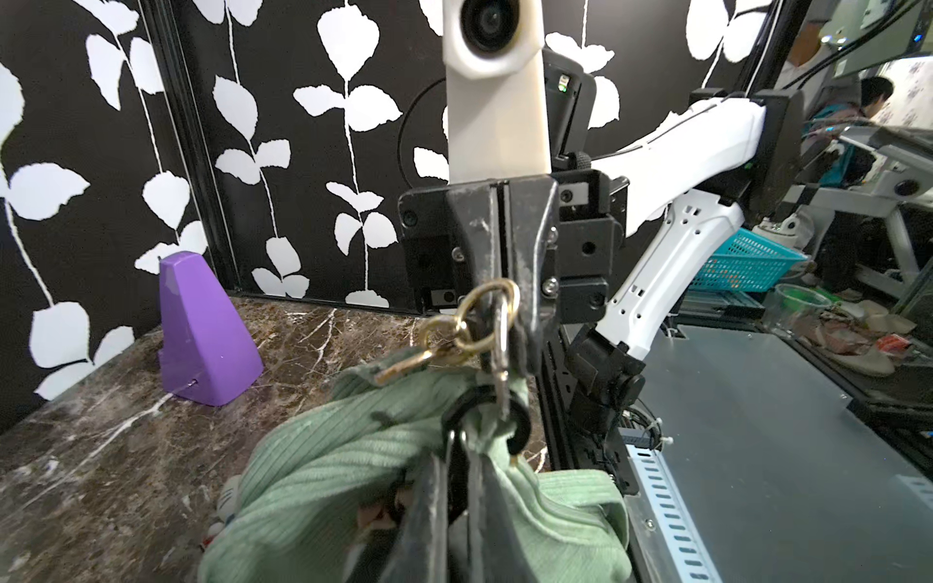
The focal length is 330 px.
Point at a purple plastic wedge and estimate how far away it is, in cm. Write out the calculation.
Pixel: (209, 355)
Edge pixels: (160, 261), (226, 403)
Apparent size = √((226 − 160)² + (403 − 261)²) = 157 px
Real size ≈ 20.2 cm
Depth = focal length × real size / apparent size = 330 × 20.2 / 157 = 42.5 cm
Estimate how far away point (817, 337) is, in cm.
72.6
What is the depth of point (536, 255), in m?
0.103
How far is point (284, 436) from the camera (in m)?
0.099
